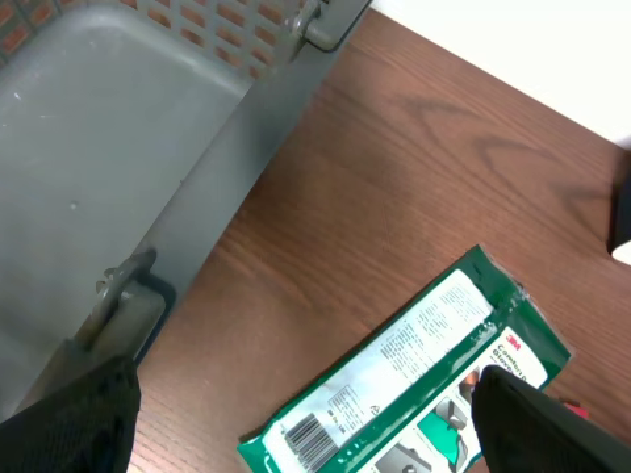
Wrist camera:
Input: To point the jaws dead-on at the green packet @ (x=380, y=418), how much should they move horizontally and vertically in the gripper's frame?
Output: 67 millimetres to the right, then 221 millimetres down
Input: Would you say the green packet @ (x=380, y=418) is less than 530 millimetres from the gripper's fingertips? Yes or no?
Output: yes
